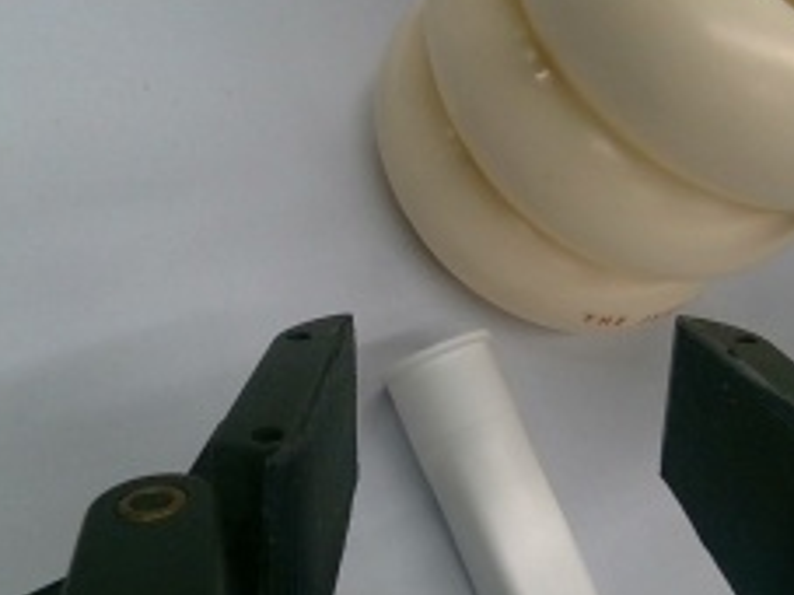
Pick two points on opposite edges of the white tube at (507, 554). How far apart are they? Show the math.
True size ≈ 2.4 cm
Edges: (467, 572), (569, 528)
Size in pixels = sqrt((569 - 467)^2 + (572 - 528)^2) = 111 px
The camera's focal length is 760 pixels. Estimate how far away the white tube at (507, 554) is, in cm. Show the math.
Distance from the camera = focal length * true size / size in pixels = 760 * 2.4 / 111 = 16.4 cm
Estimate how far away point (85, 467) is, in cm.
14.2
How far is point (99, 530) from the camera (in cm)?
6.7
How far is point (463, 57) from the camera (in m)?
0.14
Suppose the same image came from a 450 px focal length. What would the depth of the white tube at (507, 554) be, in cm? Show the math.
Distance from the camera = focal length * true size / size in pixels = 450 * 2.4 / 111 = 9.7 cm
